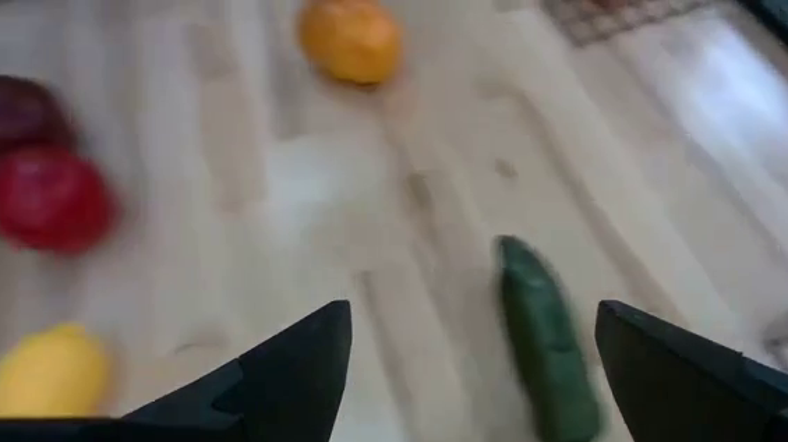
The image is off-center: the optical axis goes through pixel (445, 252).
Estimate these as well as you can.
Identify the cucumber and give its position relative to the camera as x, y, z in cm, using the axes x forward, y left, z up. 24.2, -5.7, -5.8
